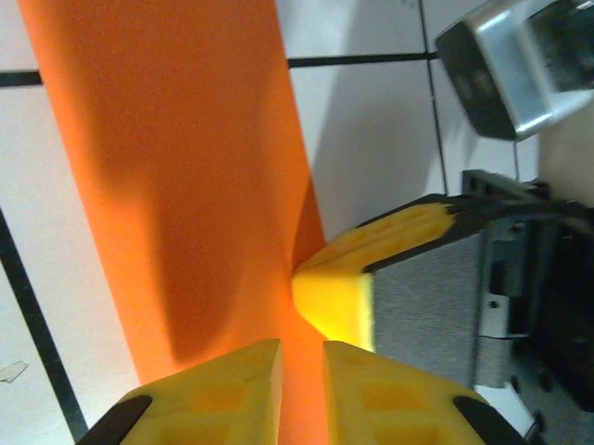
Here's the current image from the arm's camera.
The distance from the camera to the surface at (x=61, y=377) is 9.8cm.
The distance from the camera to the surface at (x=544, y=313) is 11.1cm.
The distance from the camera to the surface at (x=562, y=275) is 10.8cm.
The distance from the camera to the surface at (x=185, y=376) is 7.1cm.
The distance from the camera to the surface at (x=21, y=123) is 9.1cm.
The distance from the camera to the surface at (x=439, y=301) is 11.1cm.
